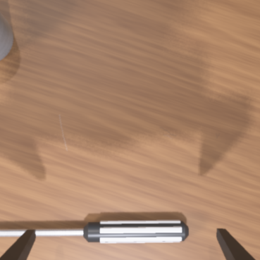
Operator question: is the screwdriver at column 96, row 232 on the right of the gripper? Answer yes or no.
no
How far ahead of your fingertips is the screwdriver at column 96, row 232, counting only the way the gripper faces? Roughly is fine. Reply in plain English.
3 cm more.
